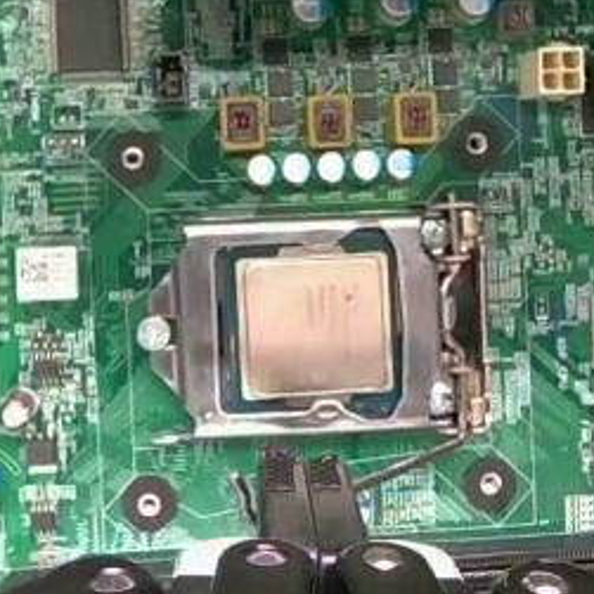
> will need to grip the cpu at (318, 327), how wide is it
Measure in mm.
approx. 33 millimeters
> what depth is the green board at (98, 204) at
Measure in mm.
approx. 204 millimeters
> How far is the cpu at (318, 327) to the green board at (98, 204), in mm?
approx. 54 millimeters
